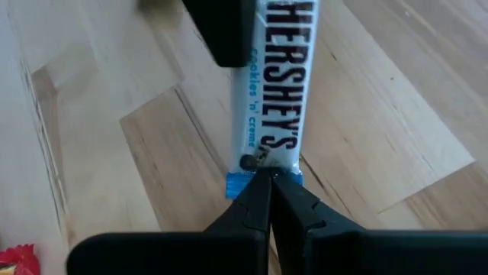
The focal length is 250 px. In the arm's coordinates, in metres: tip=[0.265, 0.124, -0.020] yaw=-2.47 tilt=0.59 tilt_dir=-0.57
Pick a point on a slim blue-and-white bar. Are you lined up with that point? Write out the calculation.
Slim blue-and-white bar: at (278, 84)
Spot straight below the gripper: (272, 179)
Error right in the picture: about 0.006 m
Error up in the picture: about 0.031 m
Picture right, in the arm's axes = (cos(yaw), sin(yaw)) = (cos(-2.47), sin(-2.47)) = (-0.783, -0.622)
Picture up, in the arm's axes = (-sin(yaw), cos(yaw)) = (0.622, -0.783)
Move = error right * picture right + error up * picture up = 0.006 * (-0.783, -0.622) + 0.031 * (0.622, -0.783) = (0.015, -0.028) m
New position = tip + move = (0.265, 0.124) + (0.015, -0.028) = (0.280, 0.096) m
Length of the move = sqrt(0.015^2 + (-0.028)^2) = 0.032 m
Lined up (within 0.02 m)? 0.032 >= 0.02, so no
